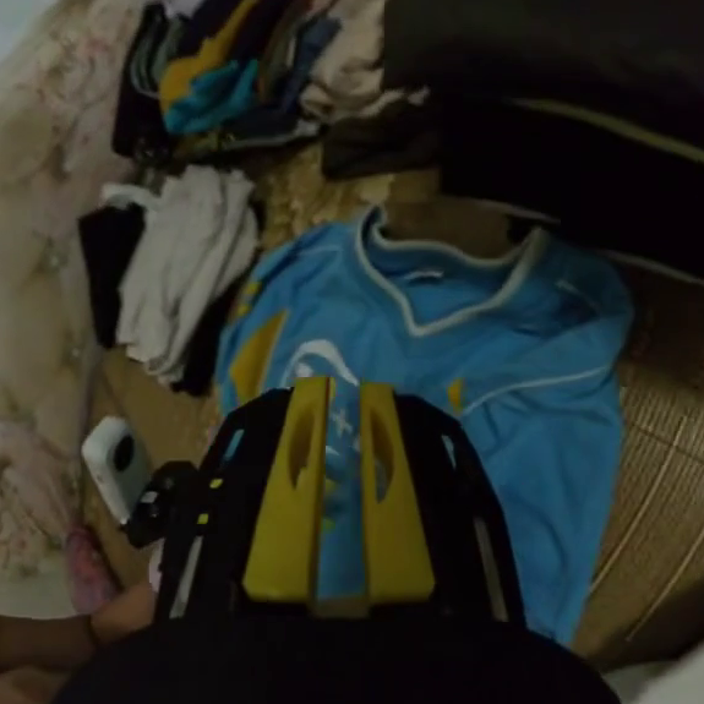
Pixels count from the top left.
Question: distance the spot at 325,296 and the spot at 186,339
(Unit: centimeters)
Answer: About 29.0 cm, straight-line.

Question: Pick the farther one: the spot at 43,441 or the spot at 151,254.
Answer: The more distant is the spot at 43,441.

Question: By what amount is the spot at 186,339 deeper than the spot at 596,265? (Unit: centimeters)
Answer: It's 34.3 cm deeper.

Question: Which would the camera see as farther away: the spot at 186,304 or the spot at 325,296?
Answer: the spot at 186,304

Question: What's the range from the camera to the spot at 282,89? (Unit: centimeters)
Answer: I'd estimate 49.1 cm.

